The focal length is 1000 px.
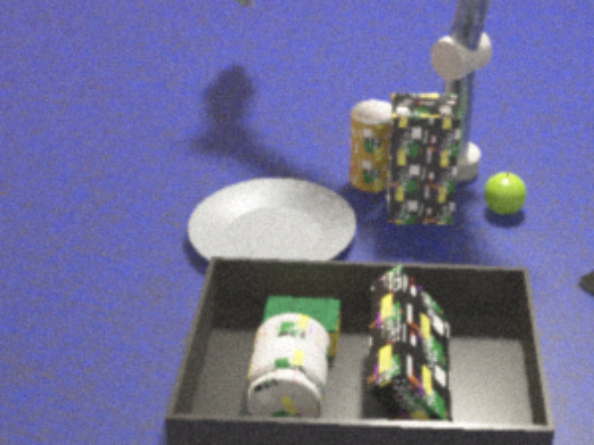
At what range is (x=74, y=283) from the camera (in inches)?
51.61

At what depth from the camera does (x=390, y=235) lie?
4.524ft

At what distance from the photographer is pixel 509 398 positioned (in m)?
1.116

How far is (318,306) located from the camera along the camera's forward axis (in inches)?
46.93

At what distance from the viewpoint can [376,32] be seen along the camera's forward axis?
193.4 centimetres

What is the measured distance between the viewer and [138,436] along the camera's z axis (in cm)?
109.7

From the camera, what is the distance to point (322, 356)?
1.093 meters

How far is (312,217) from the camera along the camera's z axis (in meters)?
1.411

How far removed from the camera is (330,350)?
1.176 metres
